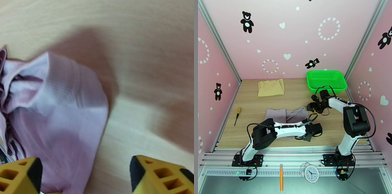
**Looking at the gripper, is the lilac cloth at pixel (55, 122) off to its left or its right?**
left

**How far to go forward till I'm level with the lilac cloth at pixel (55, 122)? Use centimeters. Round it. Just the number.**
8

